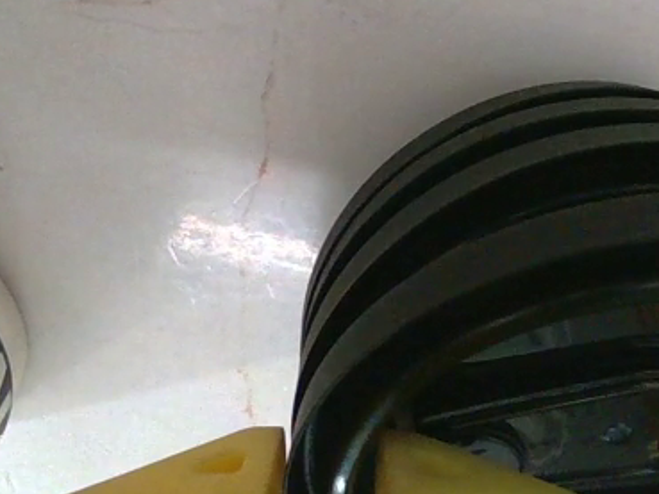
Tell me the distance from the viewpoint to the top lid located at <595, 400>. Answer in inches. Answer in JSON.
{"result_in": 3.9}
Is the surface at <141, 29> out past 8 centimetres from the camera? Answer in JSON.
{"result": true}
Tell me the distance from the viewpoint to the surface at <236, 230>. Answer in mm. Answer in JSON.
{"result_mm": 138}
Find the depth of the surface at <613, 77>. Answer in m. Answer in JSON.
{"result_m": 0.122}
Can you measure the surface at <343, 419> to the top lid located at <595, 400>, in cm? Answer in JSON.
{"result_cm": 4.0}
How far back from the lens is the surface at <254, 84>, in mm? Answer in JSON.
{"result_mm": 125}
